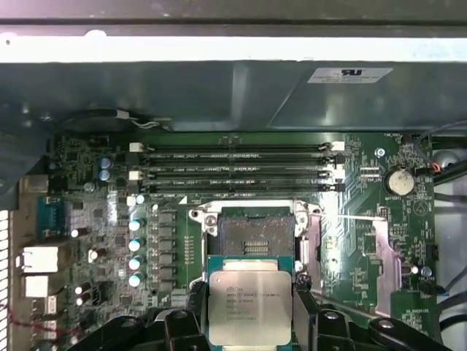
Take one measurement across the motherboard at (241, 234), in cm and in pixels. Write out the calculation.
Real size ≈ 30.7 cm
Endpoints: (28, 243), (433, 227)
Apparent size = √((433 − 28)² + (243 − 227)²) = 405 px
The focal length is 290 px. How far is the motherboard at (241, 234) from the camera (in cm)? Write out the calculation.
Distance from the camera = focal length × real size ÷ apparent size = 290 × 30.7 ÷ 405 = 22.0 cm
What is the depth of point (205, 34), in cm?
7.6
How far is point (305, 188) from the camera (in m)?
0.226
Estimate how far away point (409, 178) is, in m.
0.224
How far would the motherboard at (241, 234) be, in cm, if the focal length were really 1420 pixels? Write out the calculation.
Distance from the camera = focal length × real size ÷ apparent size = 1420 × 30.7 ÷ 405 = 107.6 cm
